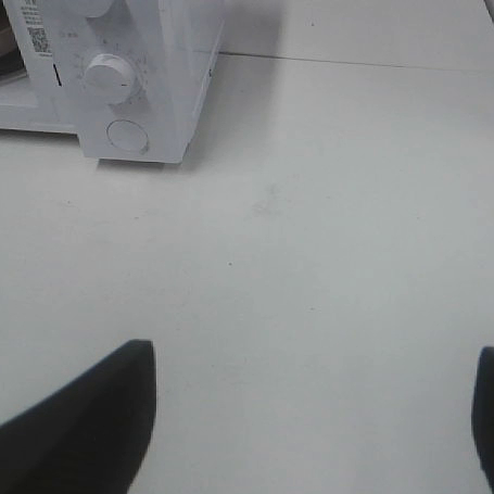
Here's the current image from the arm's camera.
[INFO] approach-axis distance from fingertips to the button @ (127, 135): 40.0 centimeters
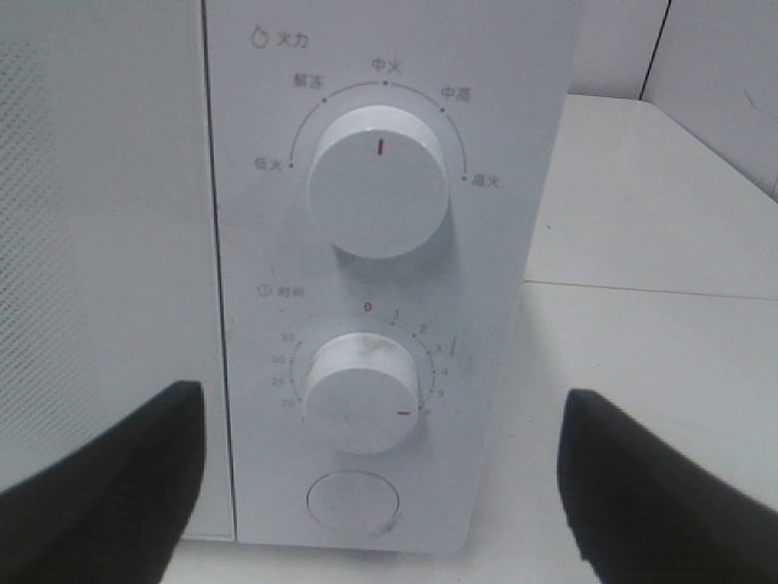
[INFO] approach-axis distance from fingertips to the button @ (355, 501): 8.5 centimeters
